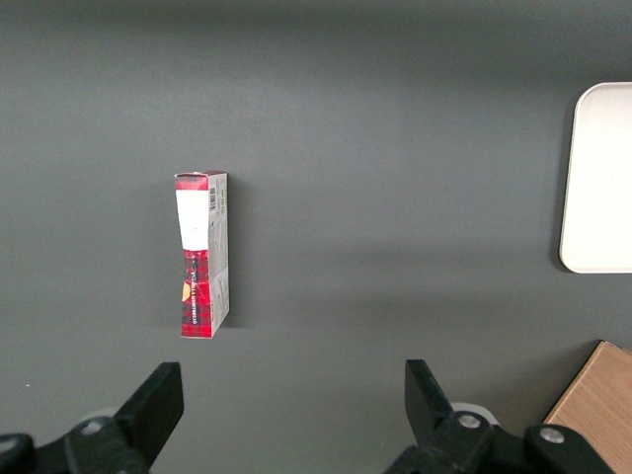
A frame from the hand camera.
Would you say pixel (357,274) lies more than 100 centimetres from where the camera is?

No

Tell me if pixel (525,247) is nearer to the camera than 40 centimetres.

No

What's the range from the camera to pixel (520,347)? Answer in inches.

About 22.5 inches.

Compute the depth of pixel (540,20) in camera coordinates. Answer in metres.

The depth is 0.490 metres.

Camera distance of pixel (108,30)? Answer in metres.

It's about 0.486 metres away.

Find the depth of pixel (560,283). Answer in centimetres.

The depth is 55.7 centimetres.

